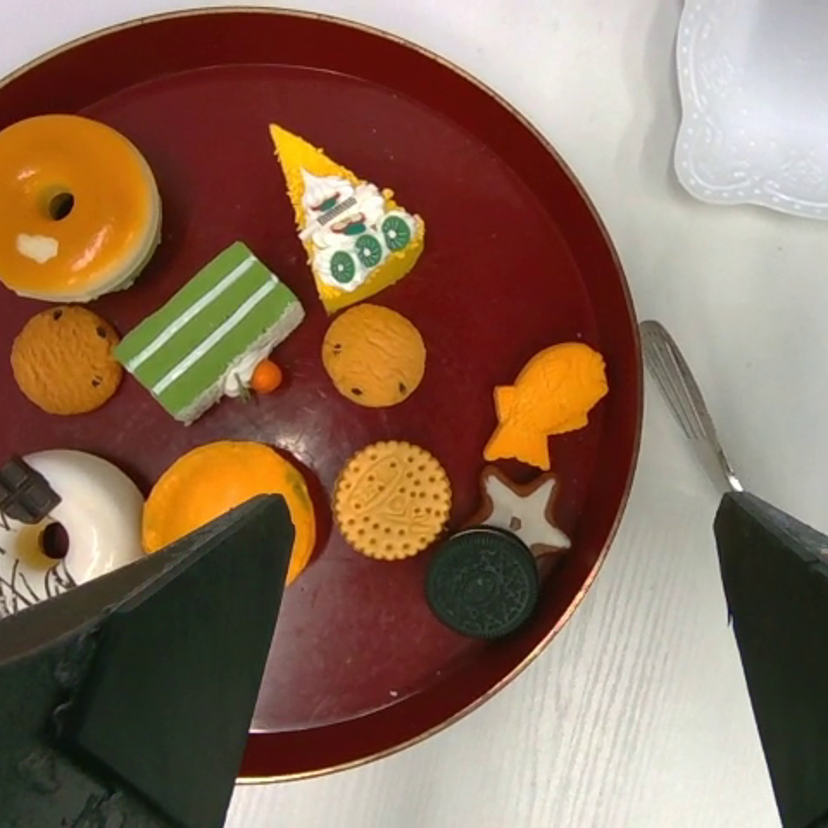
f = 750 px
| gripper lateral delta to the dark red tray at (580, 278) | Right by 3.3 cm |
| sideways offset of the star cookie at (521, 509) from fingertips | Right by 0.7 cm |
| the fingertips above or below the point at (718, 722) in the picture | Above |
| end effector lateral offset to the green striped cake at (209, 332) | Left by 11.0 cm |
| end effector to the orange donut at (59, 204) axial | 16.1 cm |
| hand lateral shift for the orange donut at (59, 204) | Left by 16.9 cm |
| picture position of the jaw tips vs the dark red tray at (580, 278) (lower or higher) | Lower |
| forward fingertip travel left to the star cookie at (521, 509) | 8.5 cm |
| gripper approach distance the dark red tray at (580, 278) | 17.7 cm |
